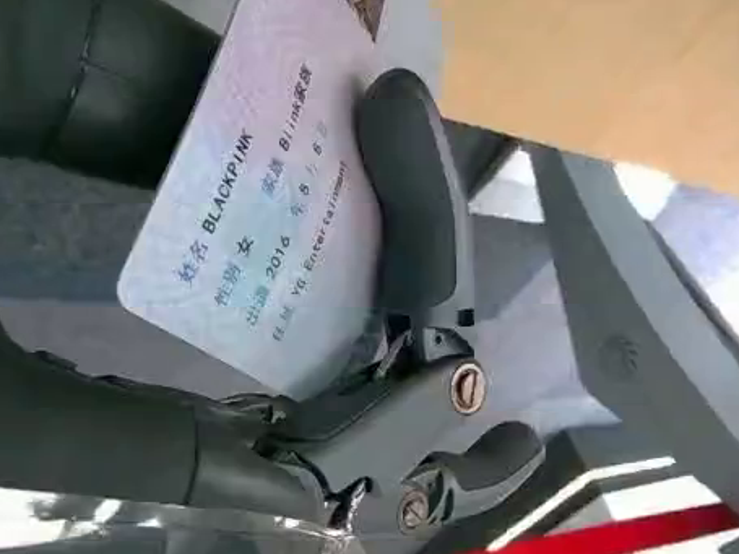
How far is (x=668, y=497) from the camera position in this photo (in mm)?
2786

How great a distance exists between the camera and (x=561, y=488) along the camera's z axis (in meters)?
2.856

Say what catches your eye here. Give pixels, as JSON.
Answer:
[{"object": "pale card", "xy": [254, 176]}]

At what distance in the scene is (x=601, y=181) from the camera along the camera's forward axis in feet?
4.742

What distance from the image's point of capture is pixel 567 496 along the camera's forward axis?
283.6cm
